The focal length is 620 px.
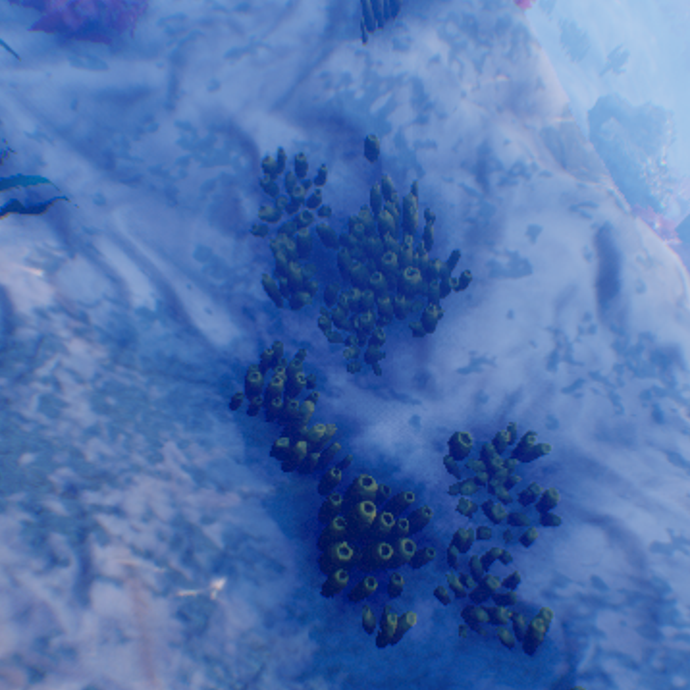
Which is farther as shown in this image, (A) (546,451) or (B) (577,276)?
(B) (577,276)

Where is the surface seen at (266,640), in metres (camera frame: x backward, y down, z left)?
(-4.86, 2.47, 0.65)

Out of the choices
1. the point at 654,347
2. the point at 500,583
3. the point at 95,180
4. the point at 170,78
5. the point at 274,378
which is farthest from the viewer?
the point at 170,78

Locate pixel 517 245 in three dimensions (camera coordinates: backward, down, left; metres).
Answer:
(-7.49, -1.13, -2.08)

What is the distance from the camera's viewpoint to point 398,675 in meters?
5.05

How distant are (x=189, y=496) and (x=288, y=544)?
993 millimetres

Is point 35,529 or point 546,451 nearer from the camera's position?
point 35,529

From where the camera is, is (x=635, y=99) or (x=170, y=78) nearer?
(x=170, y=78)

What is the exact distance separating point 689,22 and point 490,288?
24862mm

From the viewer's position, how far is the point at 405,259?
279 inches

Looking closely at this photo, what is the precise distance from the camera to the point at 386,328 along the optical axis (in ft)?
24.1

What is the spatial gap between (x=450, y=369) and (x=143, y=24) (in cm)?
595

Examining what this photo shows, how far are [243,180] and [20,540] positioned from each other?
4.89 meters

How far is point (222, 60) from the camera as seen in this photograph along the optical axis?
8428 mm

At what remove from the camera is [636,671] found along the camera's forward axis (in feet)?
16.3

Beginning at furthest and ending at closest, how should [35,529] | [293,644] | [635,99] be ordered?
[635,99], [293,644], [35,529]

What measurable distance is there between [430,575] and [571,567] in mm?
1394

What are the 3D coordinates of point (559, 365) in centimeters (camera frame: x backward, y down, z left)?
(-693, 26, -247)

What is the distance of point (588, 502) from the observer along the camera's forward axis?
6138 millimetres

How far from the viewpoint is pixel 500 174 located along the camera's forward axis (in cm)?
789

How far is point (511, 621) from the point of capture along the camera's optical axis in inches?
207

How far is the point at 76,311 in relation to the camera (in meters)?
6.45

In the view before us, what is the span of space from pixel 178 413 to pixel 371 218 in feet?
10.1
